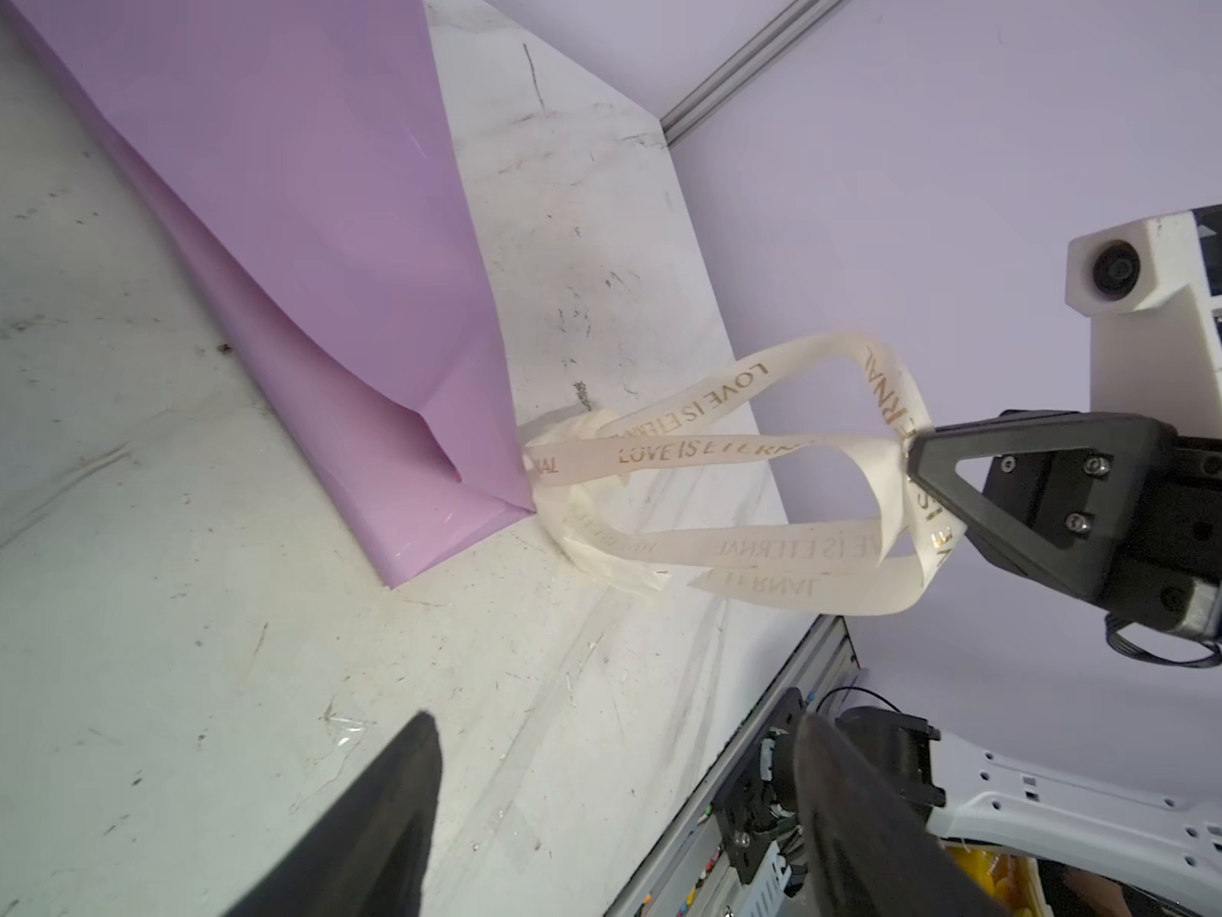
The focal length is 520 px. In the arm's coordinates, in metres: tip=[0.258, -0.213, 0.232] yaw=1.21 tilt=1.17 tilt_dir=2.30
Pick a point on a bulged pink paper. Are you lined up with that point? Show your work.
Bulged pink paper: at (263, 112)
Spot straight below the gripper: (252, 753)
Offset right in the image ~ -0.085 m (measured in the arm's xy plane; from this camera angle, the point appears right of the landing spot)
Offset up in the image ~ 0.244 m
Image right, in the arm's axes = (cos(yaw), sin(yaw)) = (cos(1.21), sin(1.21)) = (0.353, 0.936)
Image up, in the arm's axes = (-sin(yaw), cos(yaw)) = (-0.936, 0.353)
Move = offset right * image right + offset up * image up = -0.085 * (0.353, 0.936) + 0.244 * (-0.936, 0.353) = (-0.258, 0.007) m
Target = tip + move = (0.258, -0.213) + (-0.258, 0.007) = (0.000, -0.206) m
Length of the move = sqrt((-0.258)**2 + 0.007**2) = 0.258 m
Lined up (within 0.02 m)? 0.258 >= 0.02, so no
